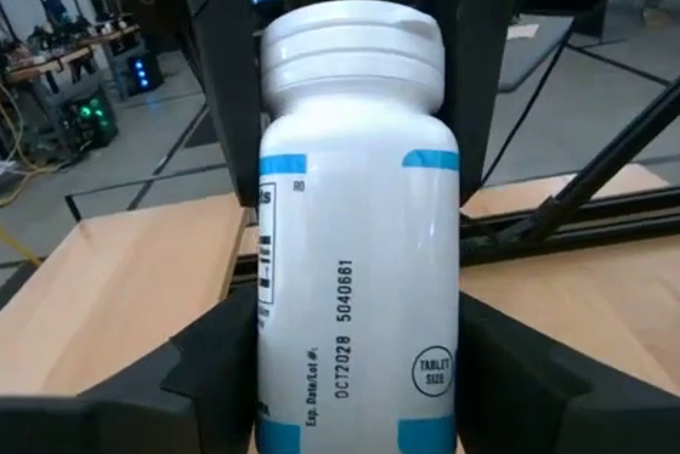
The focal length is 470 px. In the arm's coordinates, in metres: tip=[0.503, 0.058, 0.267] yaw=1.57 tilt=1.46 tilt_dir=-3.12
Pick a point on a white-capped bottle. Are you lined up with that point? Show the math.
White-capped bottle: at (360, 176)
Going straight down, the gripper lands at: (343, 311)
Error right in the picture ≈ 0.008 m
Error up in the picture ≈ -0.018 m, after correcting for the viewing angle (in raw pixels, the point is above the landing spot)
Picture right, in the arm's axes = (cos(yaw), sin(yaw)) = (cos(1.57), sin(1.57)) = (0.001, 1.000)
Picture up, in the arm's axes = (-sin(yaw), cos(yaw)) = (-1.000, 0.001)
Move = error right · picture right + error up · picture up = 0.008 · (0.001, 1.000) + (-0.018) · (-1.000, 0.001) = (0.018, 0.008) m
Goal = tip + move = (0.503, 0.058) + (0.018, 0.008) = (0.521, 0.066) m
Distance to move = √(0.018² + 0.008²) = 0.01970 m
Lined up (within 0.02 m)? 0.01970 < 0.02, so yes
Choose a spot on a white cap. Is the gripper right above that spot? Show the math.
White cap: at (357, 39)
Going straight down, the gripper lands at: (343, 311)
Error right in the picture ≈ 0.012 m
Error up in the picture ≈ -0.004 m
Picture right, in the arm's axes = (cos(yaw), sin(yaw)) = (cos(1.57), sin(1.57)) = (0.001, 1.000)
Picture up, in the arm's axes = (-sin(yaw), cos(yaw)) = (-1.000, 0.001)
Move = error right · picture right + error up · picture up = 0.012 · (0.001, 1.000) + (-0.004) · (-1.000, 0.001) = (0.004, 0.012) m
Goal = tip + move = (0.503, 0.058) + (0.004, 0.012) = (0.507, 0.070) m
Distance to move = √(0.004² + 0.012²) = 0.013 m
Lined up (within 0.02 m)? 0.013 < 0.02, so yes
